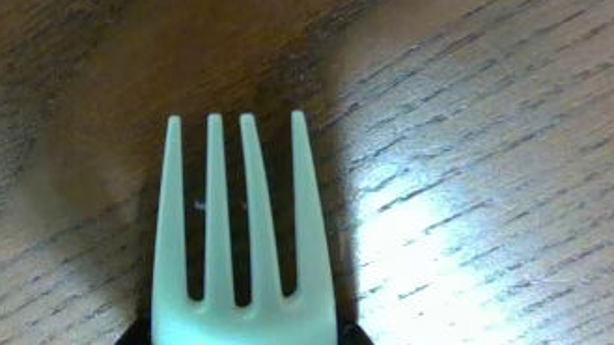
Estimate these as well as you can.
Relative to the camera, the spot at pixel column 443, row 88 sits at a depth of 0.08m.
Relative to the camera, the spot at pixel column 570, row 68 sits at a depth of 0.08m.
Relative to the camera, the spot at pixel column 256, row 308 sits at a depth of 0.08m.
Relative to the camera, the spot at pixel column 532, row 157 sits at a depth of 0.08m.
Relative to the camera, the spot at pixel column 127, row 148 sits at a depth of 0.08m.
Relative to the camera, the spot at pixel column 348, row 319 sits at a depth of 0.09m.
